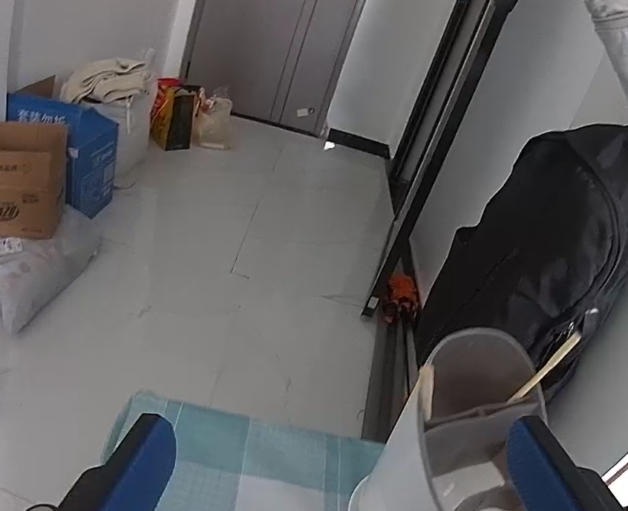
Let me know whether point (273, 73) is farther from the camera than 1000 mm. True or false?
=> True.
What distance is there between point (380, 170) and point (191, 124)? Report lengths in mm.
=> Roughly 996 mm in a straight line.
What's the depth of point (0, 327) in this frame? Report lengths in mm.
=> 844 mm from the camera.
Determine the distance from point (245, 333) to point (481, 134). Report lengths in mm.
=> Just about 821 mm.
